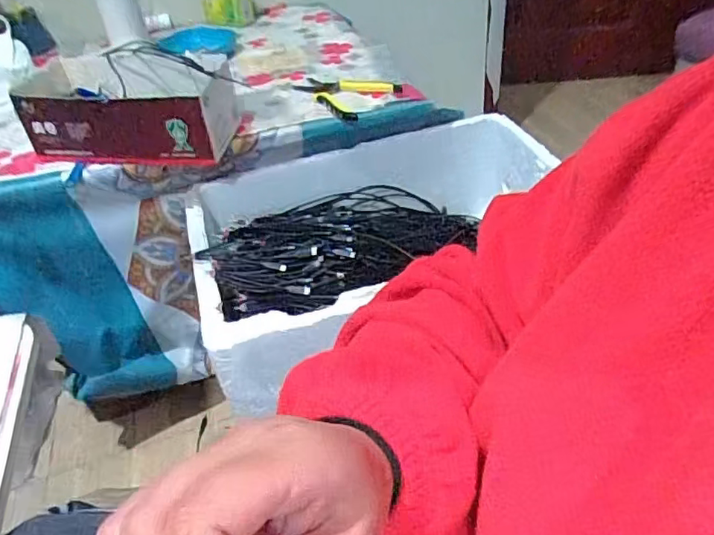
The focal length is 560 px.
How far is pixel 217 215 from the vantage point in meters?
0.817

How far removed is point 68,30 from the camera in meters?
1.052

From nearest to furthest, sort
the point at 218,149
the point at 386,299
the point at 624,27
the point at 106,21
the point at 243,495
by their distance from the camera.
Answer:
the point at 243,495 < the point at 386,299 < the point at 218,149 < the point at 106,21 < the point at 624,27

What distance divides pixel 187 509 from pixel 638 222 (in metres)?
0.197

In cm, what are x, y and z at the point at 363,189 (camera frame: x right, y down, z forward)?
(1.1, -12.3, 88.4)

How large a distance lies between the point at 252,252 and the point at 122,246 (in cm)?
25.3

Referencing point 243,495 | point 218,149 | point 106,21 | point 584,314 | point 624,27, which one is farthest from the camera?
point 624,27

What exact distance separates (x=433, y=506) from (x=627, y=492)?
0.102 m

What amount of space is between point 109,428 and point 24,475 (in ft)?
0.478

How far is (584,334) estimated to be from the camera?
0.235m

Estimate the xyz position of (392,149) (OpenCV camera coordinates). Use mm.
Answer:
(55, -181, 865)

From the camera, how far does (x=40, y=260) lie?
79.4 cm

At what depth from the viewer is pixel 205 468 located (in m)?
0.189

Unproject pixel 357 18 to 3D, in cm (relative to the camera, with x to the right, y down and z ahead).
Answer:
(0.0, -56.7, 127.9)

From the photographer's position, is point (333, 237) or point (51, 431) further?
point (51, 431)

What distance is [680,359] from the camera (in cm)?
19.7

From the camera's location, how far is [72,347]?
0.870 metres

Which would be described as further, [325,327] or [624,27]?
[624,27]

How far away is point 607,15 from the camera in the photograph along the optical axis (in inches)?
73.21

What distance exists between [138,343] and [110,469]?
0.243 m

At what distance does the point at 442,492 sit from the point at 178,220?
0.680 metres

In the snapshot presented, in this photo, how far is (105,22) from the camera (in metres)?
1.006
